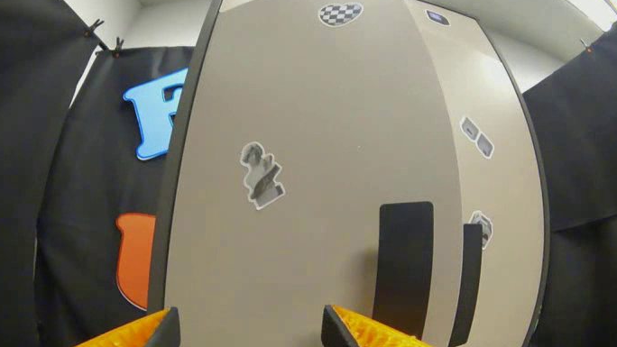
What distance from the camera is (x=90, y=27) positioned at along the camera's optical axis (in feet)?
2.281

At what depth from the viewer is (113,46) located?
0.910 metres

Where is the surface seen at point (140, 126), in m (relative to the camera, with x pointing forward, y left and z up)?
(0.792, 0.526, 0.177)

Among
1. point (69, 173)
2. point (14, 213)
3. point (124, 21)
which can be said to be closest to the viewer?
point (14, 213)

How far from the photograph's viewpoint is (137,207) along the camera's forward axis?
70.9 cm

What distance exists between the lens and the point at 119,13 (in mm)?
1472

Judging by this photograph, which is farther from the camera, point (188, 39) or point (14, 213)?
point (188, 39)

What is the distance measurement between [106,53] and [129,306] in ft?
3.408

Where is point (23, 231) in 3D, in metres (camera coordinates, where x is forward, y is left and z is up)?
(0.480, 0.769, -0.173)

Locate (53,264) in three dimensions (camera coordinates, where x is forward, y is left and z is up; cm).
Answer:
(54.7, 72.1, -29.7)

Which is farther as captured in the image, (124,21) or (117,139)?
(124,21)

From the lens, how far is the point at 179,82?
0.868m

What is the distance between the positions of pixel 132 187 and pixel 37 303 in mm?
551

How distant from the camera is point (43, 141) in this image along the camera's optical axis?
581 mm

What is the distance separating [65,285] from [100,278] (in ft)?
0.430

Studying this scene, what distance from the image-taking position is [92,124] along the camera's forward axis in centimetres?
73.3

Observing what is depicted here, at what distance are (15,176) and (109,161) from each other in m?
0.309

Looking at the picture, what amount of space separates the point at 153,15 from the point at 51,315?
2279 millimetres

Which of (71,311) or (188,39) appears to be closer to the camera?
(71,311)

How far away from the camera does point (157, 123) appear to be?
80.7 cm

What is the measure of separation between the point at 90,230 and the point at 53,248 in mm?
148

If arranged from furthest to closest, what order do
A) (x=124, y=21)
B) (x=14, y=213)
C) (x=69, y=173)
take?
1. (x=124, y=21)
2. (x=69, y=173)
3. (x=14, y=213)

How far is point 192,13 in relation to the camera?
67.63 inches
